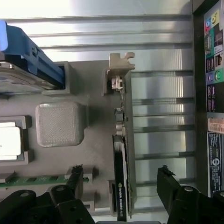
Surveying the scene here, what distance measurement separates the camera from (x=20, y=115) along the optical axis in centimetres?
24.0

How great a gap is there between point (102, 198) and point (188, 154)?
0.139m

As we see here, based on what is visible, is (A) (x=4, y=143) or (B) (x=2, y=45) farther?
(A) (x=4, y=143)

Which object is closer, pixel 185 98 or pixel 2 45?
pixel 2 45

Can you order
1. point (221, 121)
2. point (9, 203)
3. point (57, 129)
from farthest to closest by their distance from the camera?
point (221, 121)
point (57, 129)
point (9, 203)

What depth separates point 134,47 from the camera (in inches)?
10.32

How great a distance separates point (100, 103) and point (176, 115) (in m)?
0.112

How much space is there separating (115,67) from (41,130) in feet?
0.224

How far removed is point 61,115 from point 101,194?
183mm

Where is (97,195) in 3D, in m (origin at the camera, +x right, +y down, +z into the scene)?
(-0.020, 0.118, 0.256)

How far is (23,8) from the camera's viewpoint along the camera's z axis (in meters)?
0.257

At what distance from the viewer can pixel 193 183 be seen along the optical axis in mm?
267

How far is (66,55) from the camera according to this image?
10.23 inches

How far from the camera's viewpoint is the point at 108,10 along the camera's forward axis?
0.260 meters

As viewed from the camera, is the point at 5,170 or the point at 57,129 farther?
the point at 5,170

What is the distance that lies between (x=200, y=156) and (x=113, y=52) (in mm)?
190

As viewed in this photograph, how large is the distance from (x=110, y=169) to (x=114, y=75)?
14.2 cm

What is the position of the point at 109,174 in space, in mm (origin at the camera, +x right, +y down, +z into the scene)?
(-4, 89, 258)

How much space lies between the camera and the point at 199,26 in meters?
0.245

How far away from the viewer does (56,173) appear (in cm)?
25.3

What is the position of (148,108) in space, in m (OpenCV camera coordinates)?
(0.052, -0.006, 0.264)

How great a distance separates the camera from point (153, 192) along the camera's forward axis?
0.266m

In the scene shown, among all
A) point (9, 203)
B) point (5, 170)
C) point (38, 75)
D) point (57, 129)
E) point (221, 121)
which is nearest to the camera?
point (9, 203)
